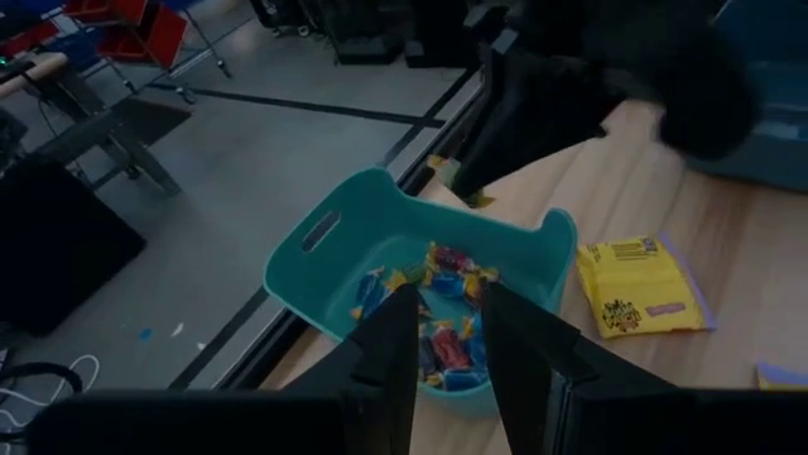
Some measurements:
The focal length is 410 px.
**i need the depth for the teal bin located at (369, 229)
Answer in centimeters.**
Around 37.8cm

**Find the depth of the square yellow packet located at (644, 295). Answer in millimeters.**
Around 281mm

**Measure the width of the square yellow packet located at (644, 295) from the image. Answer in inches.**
Around 2.9in

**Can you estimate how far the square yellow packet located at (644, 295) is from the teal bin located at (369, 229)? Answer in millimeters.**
Around 226mm

